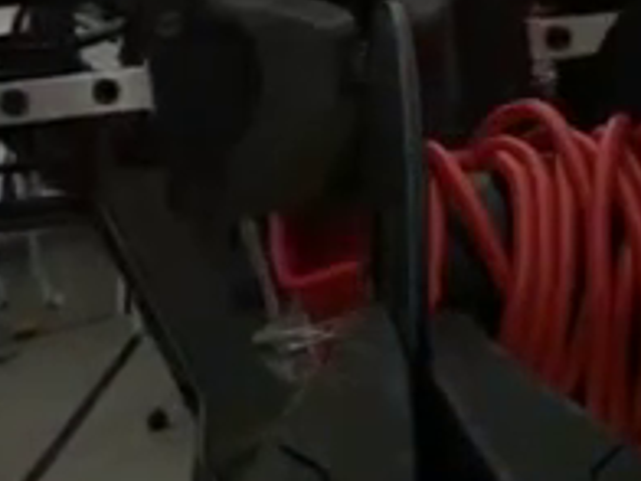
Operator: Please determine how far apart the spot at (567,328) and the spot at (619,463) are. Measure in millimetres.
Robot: Best guess: 56 millimetres.
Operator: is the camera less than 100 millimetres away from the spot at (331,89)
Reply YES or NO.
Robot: NO
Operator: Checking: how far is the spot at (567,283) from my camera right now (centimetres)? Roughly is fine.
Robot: It's roughly 13 centimetres from the lens.
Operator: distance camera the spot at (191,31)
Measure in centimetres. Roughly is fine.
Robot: It's 21 centimetres away.
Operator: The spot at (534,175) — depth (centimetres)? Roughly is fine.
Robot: 13 centimetres from the camera.
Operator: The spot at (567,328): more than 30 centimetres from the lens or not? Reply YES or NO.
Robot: NO
